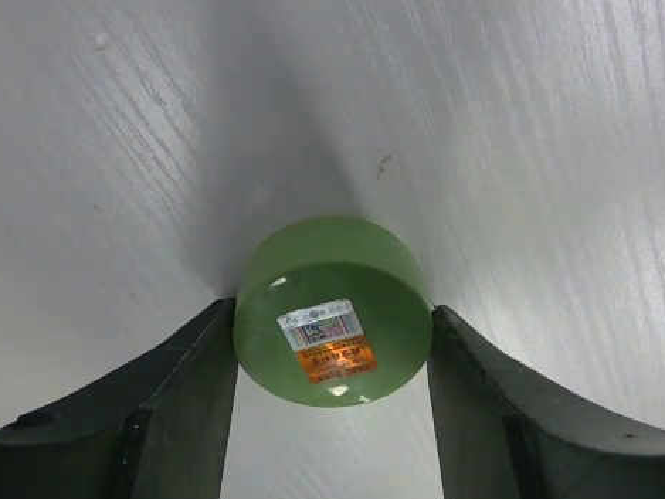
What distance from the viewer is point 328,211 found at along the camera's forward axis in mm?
135

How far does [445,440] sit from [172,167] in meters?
0.09

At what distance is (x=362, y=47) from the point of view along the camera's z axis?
4.46 inches

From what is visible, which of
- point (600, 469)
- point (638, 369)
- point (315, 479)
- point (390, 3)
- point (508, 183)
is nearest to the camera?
point (600, 469)

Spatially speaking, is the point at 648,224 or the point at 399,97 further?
the point at 648,224

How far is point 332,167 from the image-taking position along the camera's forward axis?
0.421 feet

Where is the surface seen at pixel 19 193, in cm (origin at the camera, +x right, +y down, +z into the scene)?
(-7.4, -1.3, 12.9)

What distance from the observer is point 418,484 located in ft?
0.66

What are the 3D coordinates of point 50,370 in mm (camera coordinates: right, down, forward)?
(-84, 36, 163)

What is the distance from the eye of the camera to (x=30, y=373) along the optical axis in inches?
6.42

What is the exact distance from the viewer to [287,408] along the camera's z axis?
0.18 m

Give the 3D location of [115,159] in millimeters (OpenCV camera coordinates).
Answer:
(-49, -20, 125)

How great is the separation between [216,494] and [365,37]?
10.2 centimetres

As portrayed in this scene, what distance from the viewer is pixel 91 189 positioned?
5.08 inches

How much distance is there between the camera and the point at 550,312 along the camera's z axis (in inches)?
6.16

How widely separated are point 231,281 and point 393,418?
7.5cm

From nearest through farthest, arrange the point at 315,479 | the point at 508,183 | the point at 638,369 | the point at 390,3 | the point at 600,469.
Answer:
the point at 600,469
the point at 390,3
the point at 508,183
the point at 638,369
the point at 315,479

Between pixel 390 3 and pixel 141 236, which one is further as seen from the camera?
pixel 141 236

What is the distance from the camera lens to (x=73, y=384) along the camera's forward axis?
166 mm

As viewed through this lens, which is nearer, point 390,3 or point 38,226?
point 390,3

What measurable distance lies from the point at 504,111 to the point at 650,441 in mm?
79

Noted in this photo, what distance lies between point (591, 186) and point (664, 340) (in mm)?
64

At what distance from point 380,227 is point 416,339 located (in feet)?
0.09
